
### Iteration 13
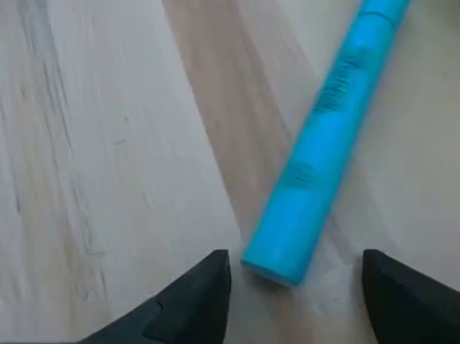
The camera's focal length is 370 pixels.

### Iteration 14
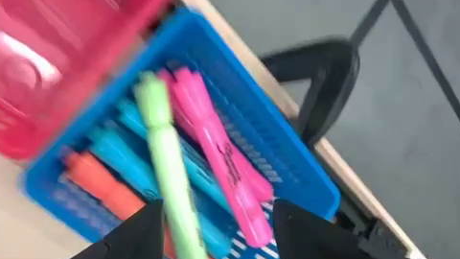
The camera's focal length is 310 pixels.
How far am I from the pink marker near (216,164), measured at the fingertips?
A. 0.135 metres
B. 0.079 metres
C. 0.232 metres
B.
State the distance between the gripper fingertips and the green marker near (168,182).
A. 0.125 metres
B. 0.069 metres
B.

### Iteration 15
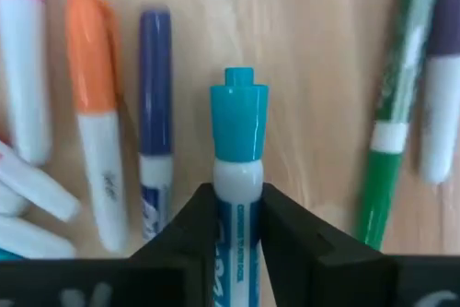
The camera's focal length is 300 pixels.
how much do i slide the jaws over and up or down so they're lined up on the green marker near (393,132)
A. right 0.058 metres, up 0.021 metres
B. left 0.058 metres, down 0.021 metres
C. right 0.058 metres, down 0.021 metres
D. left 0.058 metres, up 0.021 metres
A.
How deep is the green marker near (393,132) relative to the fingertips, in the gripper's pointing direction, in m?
0.009 metres

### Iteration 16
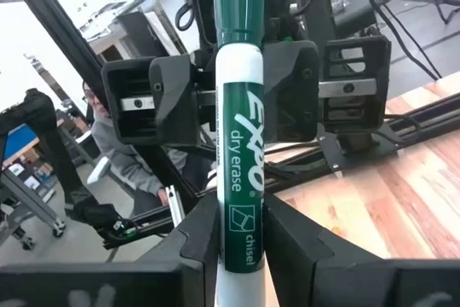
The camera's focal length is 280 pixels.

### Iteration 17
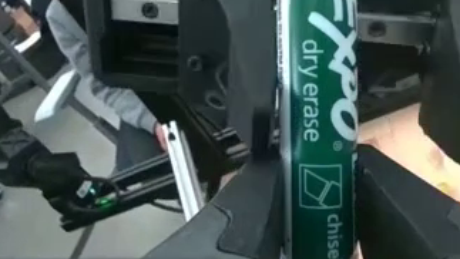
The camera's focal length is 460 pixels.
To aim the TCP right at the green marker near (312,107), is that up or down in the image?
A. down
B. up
B.

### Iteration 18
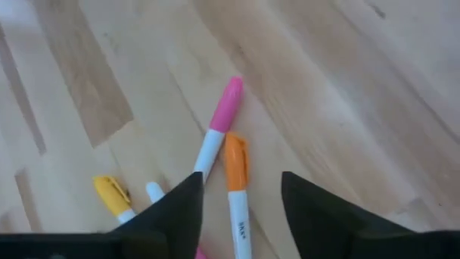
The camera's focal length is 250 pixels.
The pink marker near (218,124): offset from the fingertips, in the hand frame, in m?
Left 0.011 metres, up 0.007 metres, forward 0.060 metres
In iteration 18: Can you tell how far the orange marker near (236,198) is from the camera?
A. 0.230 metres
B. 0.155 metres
B.
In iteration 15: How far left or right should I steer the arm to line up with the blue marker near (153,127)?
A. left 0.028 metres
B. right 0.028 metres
A.
